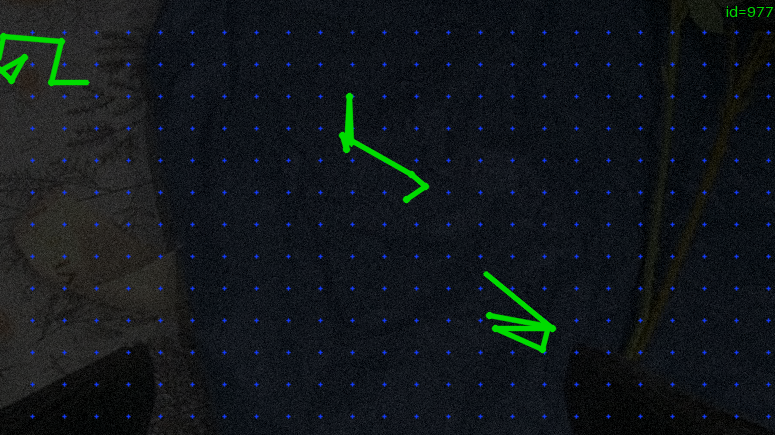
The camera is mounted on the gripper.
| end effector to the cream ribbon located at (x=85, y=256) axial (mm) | 155 |
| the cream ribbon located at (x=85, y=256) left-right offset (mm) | left 135 |
